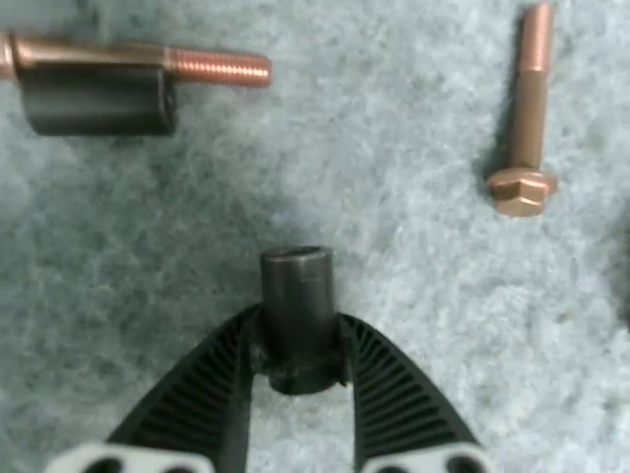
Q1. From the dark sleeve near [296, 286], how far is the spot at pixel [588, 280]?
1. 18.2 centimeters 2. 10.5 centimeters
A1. 2.

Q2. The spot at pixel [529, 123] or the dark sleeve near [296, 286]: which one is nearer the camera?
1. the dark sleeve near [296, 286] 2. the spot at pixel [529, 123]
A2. 1.

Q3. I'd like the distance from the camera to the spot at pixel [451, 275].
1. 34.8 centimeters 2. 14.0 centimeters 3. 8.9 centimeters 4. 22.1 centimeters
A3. 2.

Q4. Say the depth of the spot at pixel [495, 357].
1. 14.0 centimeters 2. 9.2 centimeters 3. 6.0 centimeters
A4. 1.

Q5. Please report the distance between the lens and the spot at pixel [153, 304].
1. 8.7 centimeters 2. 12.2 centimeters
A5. 2.

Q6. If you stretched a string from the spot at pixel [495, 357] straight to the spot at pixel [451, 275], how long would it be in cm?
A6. 2.9 centimeters

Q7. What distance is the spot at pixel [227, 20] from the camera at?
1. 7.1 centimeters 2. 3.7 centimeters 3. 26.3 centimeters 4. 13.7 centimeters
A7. 4.

